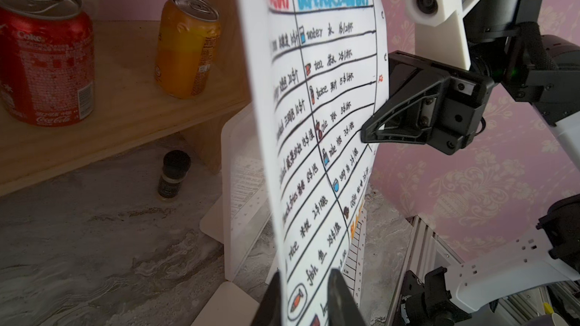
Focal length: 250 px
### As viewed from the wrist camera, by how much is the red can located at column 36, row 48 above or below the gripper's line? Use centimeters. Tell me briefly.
It's 6.2 cm up.

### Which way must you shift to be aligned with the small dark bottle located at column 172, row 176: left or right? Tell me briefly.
Looks like left.

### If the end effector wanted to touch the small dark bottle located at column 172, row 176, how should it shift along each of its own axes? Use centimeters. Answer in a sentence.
The gripper should go 22.5 cm to the left, 14.9 cm down and 28.1 cm forward.

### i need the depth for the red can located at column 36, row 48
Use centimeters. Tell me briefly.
Maybe 18.4 cm.

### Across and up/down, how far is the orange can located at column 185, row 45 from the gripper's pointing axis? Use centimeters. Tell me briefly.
Go 14.1 cm to the left and 5.0 cm up.

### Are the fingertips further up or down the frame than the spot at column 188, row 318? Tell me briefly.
In the frame, the fingertips appear further up.

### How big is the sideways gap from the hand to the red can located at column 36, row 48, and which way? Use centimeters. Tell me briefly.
Should be 20.2 cm to the left.

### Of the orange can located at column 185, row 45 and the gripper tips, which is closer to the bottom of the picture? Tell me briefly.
The gripper tips are nearer the bottom of the picture than the orange can located at column 185, row 45.

